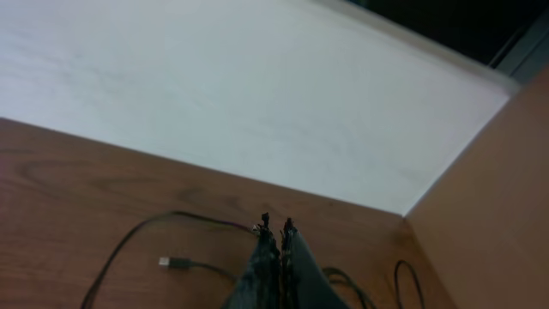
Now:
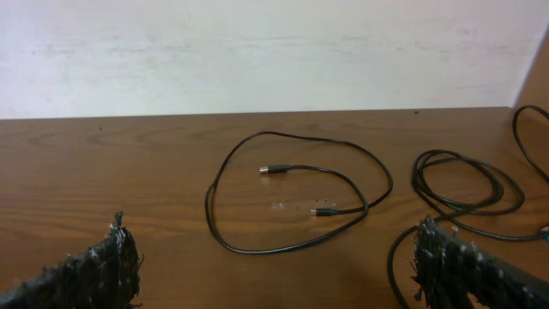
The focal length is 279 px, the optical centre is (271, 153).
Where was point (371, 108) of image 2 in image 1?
[294, 187]
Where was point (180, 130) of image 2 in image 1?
[83, 167]
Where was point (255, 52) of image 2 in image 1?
[196, 108]
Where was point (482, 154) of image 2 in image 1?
[367, 276]
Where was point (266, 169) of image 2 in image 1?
[166, 262]
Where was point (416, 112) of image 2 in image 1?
[330, 205]
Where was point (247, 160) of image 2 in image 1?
[150, 241]
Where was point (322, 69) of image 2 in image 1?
[260, 142]
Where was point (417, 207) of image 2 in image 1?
out of view
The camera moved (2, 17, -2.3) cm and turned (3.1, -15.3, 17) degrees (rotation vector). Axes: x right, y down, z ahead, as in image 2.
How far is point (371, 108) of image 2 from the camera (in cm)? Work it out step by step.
In image 1: (294, 187)
Lens distortion: small
Corrected for the turn = (294, 187) rotated by (-3.1, 15.3, -17) degrees = (384, 185)
Shift in y = 185 - 108 = 77 px
Pixels from centre = 185 - 153 = 32 px
Depth = (focal length · move down - pixels from centre · move ahead) / shift = (279 · 17 - 32 · (-2.3)) / 77 = (4743 - (-73.6)) / 77 = 4816.6 / 77 = 62.6 cm
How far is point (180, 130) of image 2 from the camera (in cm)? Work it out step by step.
In image 1: (83, 167)
Lens distortion: small
Corrected for the turn = (83, 167) rotated by (-3.1, 15.3, -17) degrees = (187, 217)
Shift in y = 217 - 130 = 87 px
Pixels from centre = 217 - 153 = 64 px
Depth = (focal length · move down - pixels from centre · move ahead) / shift = (279 · 17 - 64 · (-2.3)) / 87 = (4743 - (-147.2)) / 87 = 4890.2 / 87 = 56.2 cm
